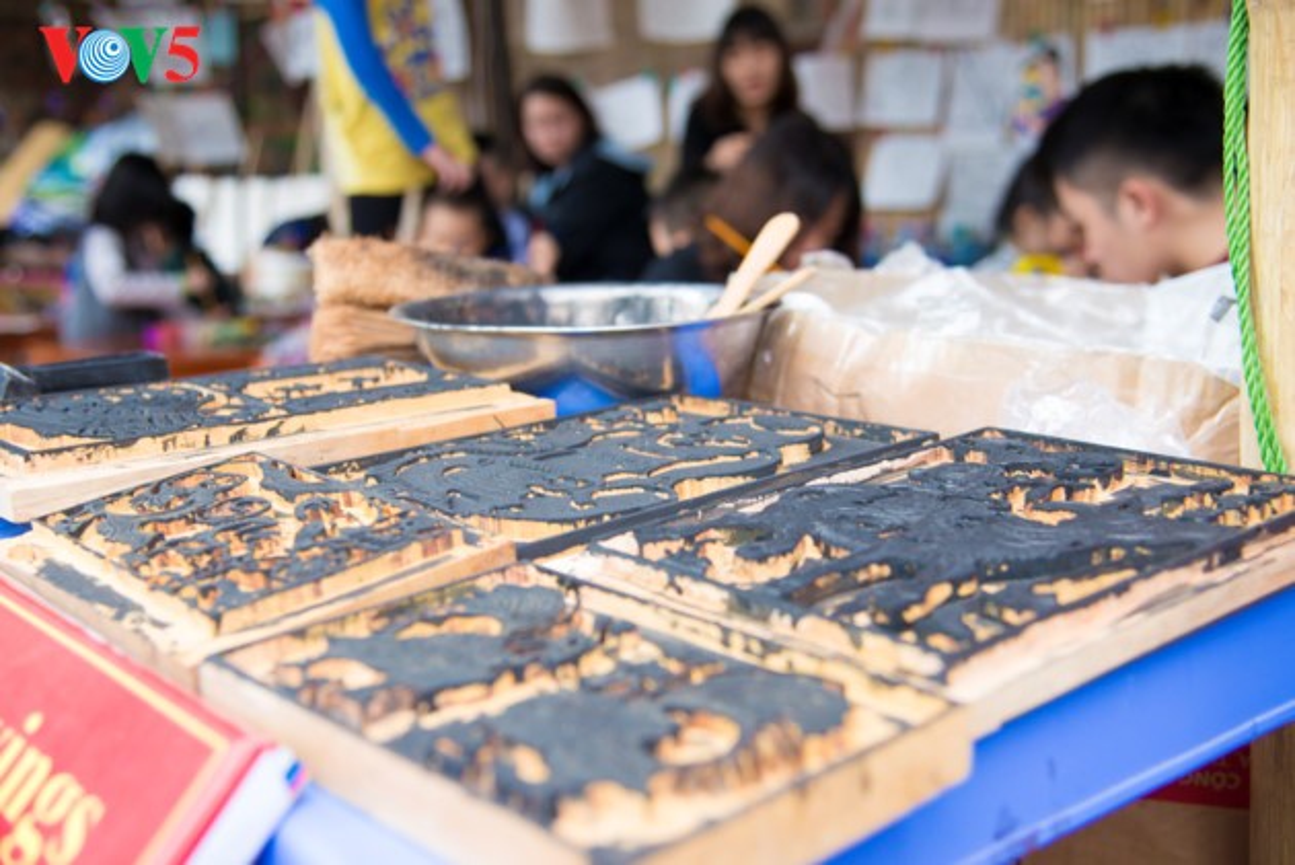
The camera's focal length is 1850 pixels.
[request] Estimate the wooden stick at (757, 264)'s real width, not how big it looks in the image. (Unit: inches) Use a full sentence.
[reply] Measured across, the wooden stick at (757, 264) comes to 0.8 in.
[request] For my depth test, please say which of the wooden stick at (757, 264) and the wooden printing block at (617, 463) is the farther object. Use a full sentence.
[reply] Of the wooden stick at (757, 264) and the wooden printing block at (617, 463), the more remote from the camera is the wooden stick.
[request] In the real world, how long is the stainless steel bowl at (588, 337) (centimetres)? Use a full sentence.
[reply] The real-world length of the stainless steel bowl at (588, 337) comes to approximately 27.0 cm.
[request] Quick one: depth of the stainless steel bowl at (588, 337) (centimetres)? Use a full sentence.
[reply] The range from the camera to the stainless steel bowl at (588, 337) is 132.9 cm.
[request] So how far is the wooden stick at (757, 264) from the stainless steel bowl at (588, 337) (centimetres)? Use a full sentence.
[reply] The actual distance between the wooden stick at (757, 264) and the stainless steel bowl at (588, 337) is close to 15.3 cm.
